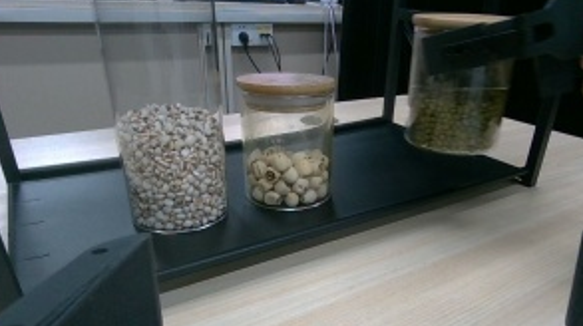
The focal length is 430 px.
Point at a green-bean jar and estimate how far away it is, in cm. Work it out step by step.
Pixel: (456, 86)
Edges: (411, 81), (508, 86)
Apparent size = √((508 - 411)² + (86 - 81)²) = 97 px
True size ≈ 6.4 cm
Depth = focal length × true size / apparent size = 430 × 6.4 / 97 = 28.4 cm
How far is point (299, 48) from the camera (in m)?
1.98
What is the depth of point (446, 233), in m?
0.32
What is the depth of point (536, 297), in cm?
24.6
